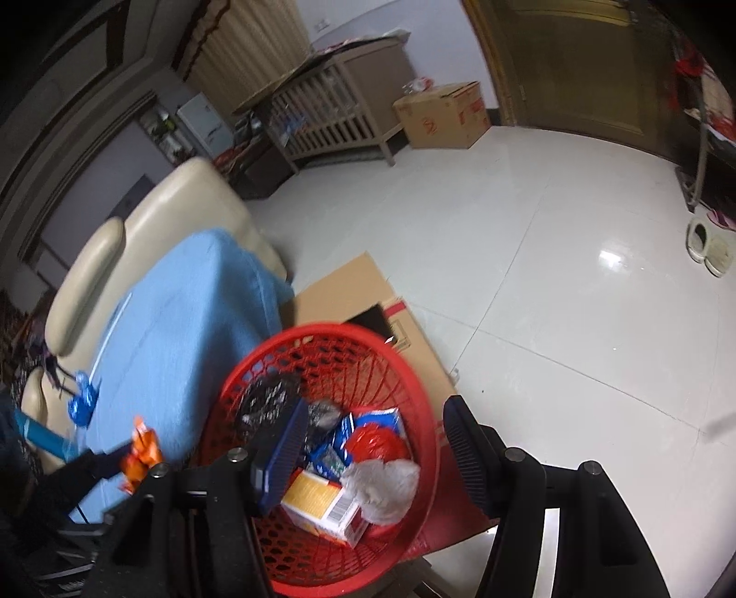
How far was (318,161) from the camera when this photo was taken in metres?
2.220

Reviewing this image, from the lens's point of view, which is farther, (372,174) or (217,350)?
(372,174)

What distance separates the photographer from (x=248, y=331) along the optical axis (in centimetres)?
31.7

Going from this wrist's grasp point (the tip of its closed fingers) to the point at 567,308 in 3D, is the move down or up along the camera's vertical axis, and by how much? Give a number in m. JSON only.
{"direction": "up", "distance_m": 0.074}

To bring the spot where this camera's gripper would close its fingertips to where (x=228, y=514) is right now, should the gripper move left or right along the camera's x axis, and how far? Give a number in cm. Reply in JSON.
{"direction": "left", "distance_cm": 3.5}

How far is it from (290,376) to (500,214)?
1.071 m

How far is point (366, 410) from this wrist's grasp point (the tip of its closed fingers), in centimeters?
18.8

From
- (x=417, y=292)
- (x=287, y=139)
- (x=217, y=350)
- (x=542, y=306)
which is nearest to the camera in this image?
(x=217, y=350)

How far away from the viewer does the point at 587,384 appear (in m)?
0.562

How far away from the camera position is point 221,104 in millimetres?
2588

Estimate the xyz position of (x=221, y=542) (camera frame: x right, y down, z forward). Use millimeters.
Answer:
(-33, 49, 41)

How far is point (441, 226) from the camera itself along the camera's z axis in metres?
1.109

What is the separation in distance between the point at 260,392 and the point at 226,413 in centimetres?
4.5

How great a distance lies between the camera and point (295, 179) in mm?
2267

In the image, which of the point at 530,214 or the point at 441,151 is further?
the point at 441,151

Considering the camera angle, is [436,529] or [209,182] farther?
[209,182]

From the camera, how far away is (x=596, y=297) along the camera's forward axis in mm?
663

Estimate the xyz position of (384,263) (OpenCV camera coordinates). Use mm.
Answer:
(55, -232, 1123)

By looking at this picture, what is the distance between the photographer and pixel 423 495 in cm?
14.7

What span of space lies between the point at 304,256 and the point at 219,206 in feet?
2.100

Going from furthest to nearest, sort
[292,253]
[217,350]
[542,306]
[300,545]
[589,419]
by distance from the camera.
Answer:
1. [292,253]
2. [542,306]
3. [589,419]
4. [217,350]
5. [300,545]

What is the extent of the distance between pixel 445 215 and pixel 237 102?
3265mm

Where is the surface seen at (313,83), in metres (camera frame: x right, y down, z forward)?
(-0.355, -1.481, 1.275)

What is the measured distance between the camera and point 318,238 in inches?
57.45

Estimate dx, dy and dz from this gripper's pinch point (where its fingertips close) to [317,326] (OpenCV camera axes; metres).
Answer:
(-0.050, -0.032, 0.130)

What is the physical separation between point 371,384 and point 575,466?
0.578 m

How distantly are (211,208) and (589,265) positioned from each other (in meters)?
1.270
